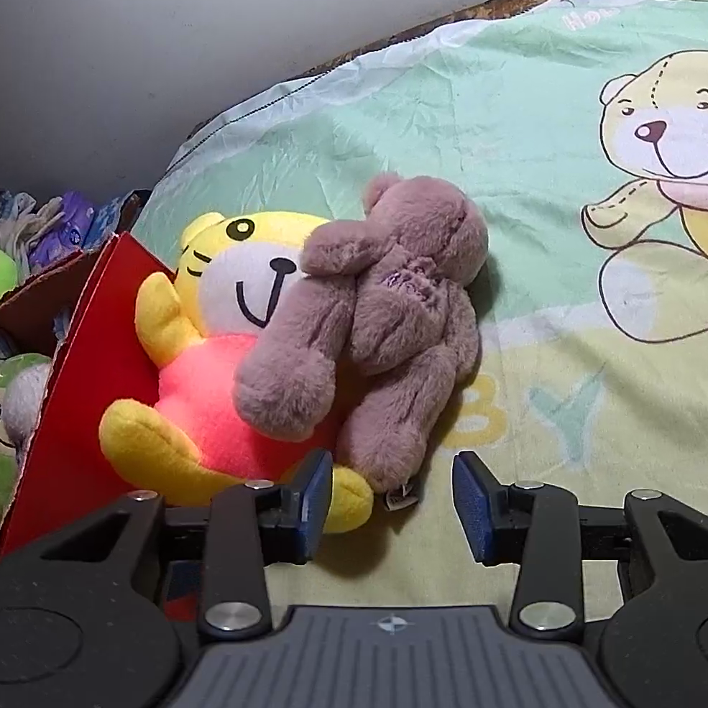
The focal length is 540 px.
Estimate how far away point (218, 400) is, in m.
0.23
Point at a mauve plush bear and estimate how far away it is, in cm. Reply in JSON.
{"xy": [382, 299], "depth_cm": 23.4}
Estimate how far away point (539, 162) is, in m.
0.32
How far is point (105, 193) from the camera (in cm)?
86.3
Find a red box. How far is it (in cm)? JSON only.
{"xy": [102, 364], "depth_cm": 23.7}
